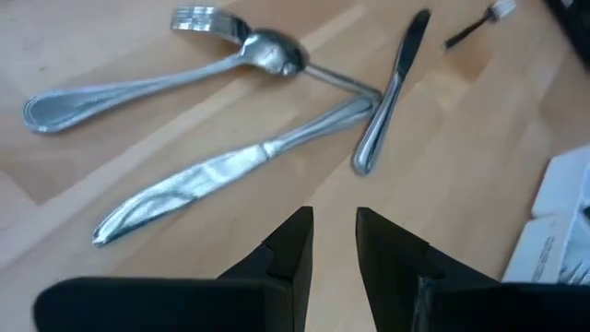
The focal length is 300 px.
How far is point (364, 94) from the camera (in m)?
0.254
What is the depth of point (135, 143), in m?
0.168
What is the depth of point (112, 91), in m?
0.166
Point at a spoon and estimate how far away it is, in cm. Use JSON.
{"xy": [58, 109], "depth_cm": 15.3}
